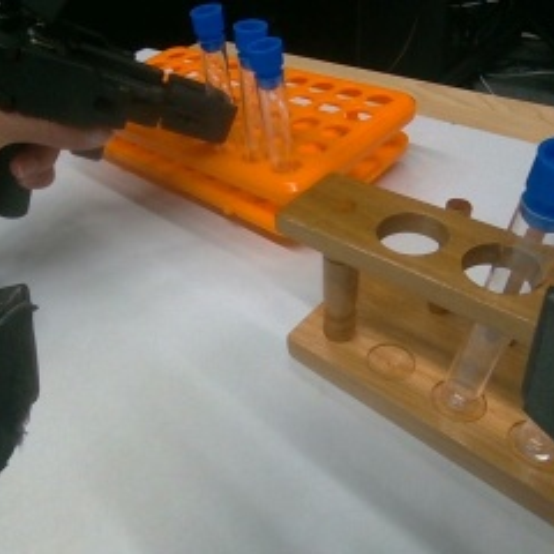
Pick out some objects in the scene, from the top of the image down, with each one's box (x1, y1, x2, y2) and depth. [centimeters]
1. test tube with blue cap: [247, 37, 295, 173], 22.8 cm
2. orange test tube rack: [104, 46, 415, 235], 30.2 cm

